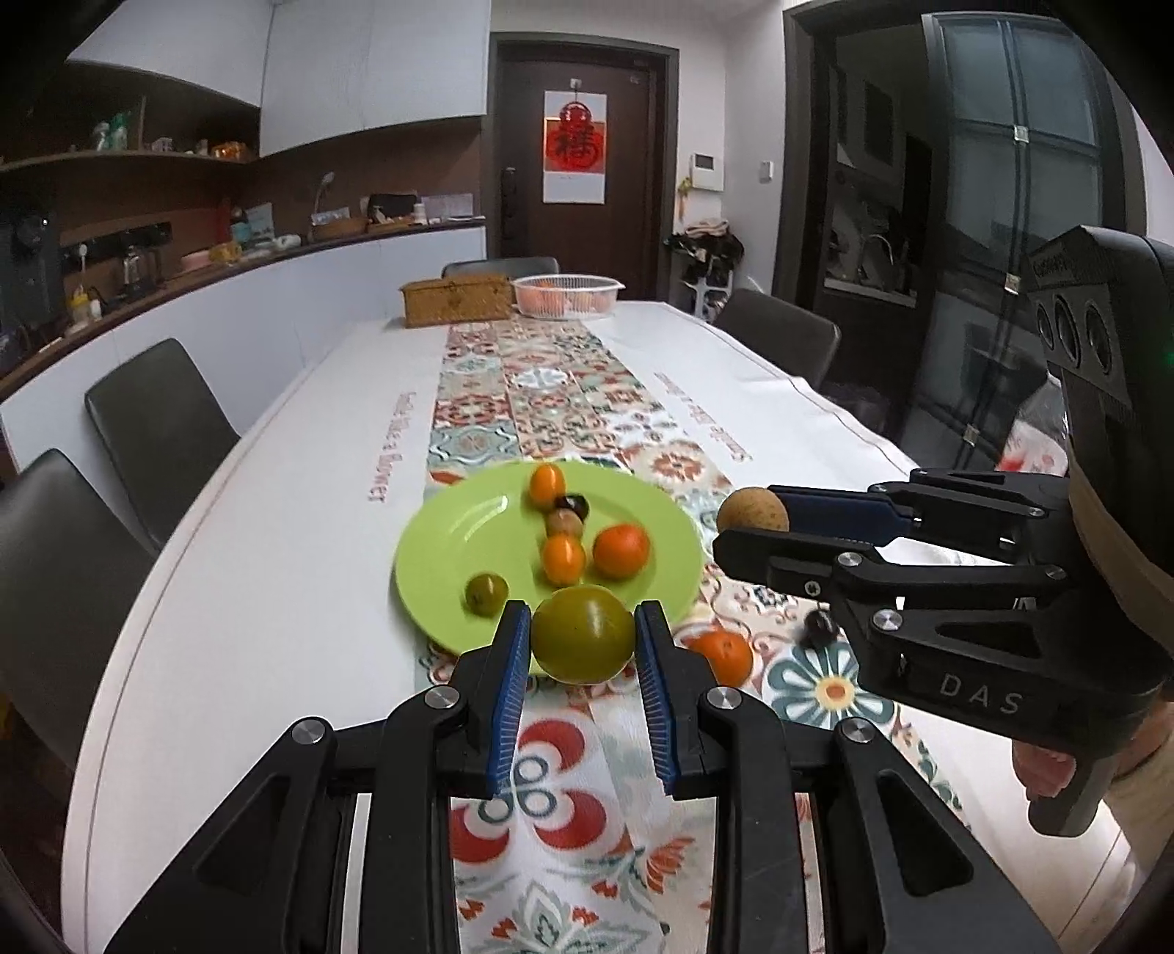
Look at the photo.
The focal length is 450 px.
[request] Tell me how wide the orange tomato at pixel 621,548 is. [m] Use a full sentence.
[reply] From the image, the width of the orange tomato at pixel 621,548 is estimated at 0.038 m.
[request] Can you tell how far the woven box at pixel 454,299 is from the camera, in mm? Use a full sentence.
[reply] The woven box at pixel 454,299 appears at a camera distance of 934 mm.
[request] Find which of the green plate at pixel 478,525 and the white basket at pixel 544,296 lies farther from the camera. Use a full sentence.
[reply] For the green plate at pixel 478,525 versus the white basket at pixel 544,296, the deeper object is the white basket.
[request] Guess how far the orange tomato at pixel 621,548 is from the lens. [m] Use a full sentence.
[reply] The orange tomato at pixel 621,548 appears at a camera distance of 0.298 m.
